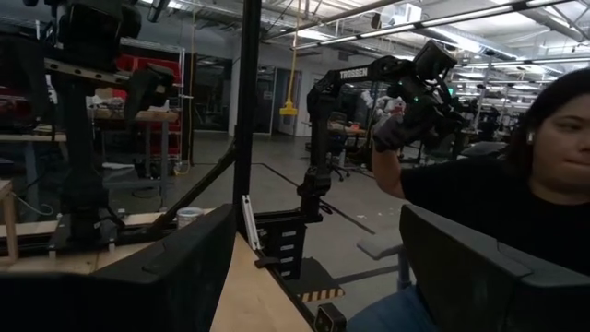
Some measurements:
Tell me the distance from the viewpoint to the surface at (222,51). 5.22 metres.
Measure the surface at (353,190) to the surface at (355,304), straight line. 2.59 metres.
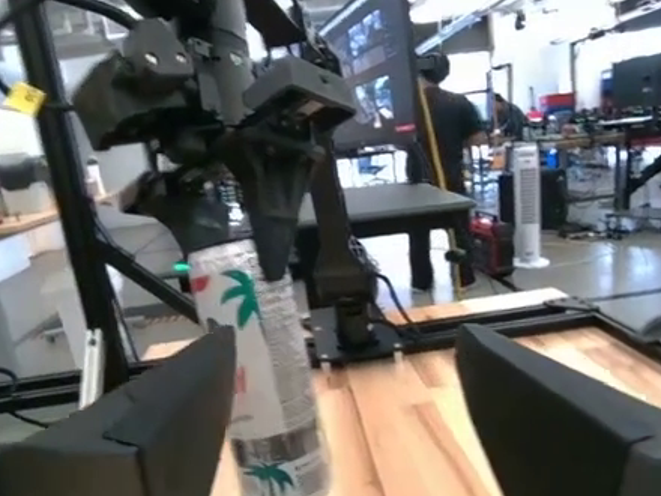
Tell me the distance from the viewpoint to the surface at (122,364). 0.68 metres.
Measure the surface at (457,394) to the surface at (156,119), straight line. 0.49 metres.
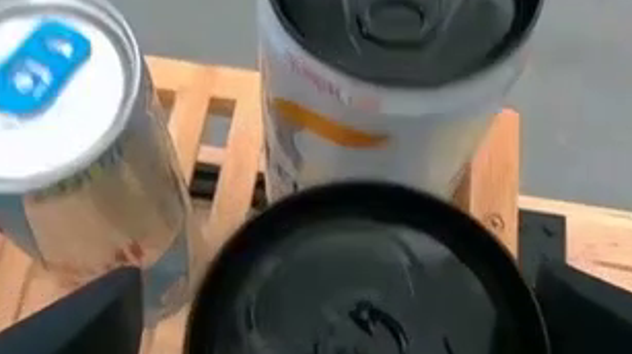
Tell me the distance from the viewpoint to the blue-tabbed can at (52,118). 0.14 metres.
Measure the blue-tabbed can at (52,118) to the surface at (285,122), straight line. 0.05 metres.
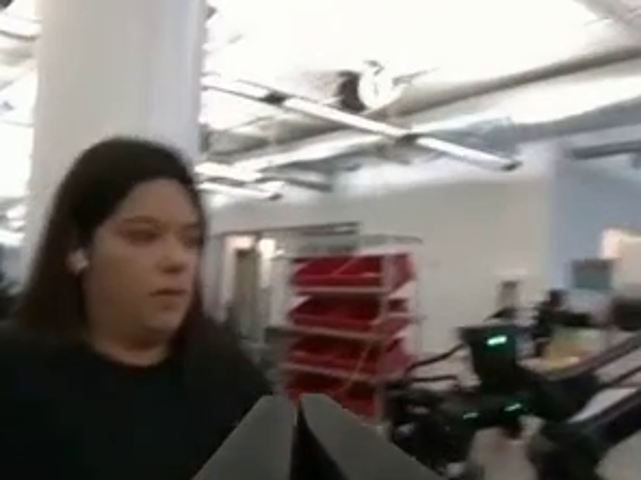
Tell me the distance from the viewpoint to the surface at (360,171). 5.30 metres.
Measure the surface at (312,422) to the surface at (256,161), straight line. 5.25 metres.
